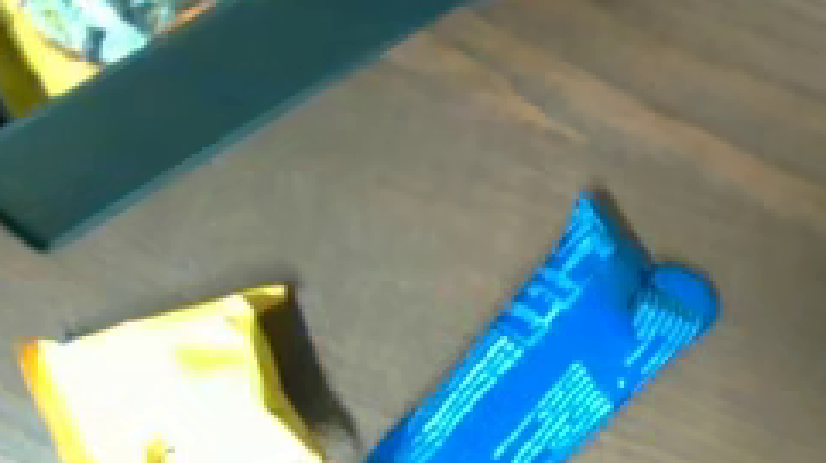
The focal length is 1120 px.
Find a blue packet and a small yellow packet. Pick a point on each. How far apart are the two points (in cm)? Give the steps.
Blue packet: pixel (601, 320), depth ≈ 32.7 cm
Small yellow packet: pixel (159, 396), depth ≈ 32.3 cm
Difference across the image ≈ 13.0 cm
Depth difference = 32.7 - 32.3 = 0.4 cm
Distance = √(difference across the image² + depth difference²) = √(13.0² + 0.4²) = 13.0 cm
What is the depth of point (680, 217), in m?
0.378
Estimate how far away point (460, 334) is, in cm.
36.1
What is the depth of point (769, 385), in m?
0.365
